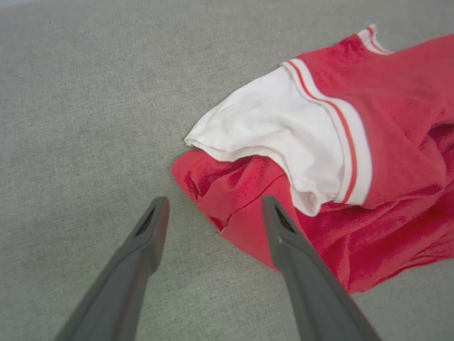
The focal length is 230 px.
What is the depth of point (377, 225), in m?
0.161
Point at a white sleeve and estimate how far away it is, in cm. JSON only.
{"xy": [276, 127], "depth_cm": 15.7}
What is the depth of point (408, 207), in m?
0.156
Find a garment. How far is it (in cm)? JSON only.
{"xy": [390, 142], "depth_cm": 14.2}
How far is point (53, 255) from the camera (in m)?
0.165
